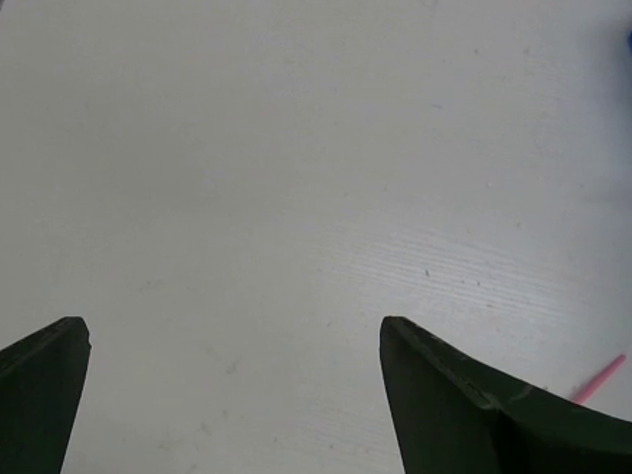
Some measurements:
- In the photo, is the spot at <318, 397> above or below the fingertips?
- below
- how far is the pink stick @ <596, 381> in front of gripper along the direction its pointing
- 128mm
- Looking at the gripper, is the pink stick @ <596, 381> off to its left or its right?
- right
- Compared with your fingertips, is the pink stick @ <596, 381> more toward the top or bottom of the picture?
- bottom
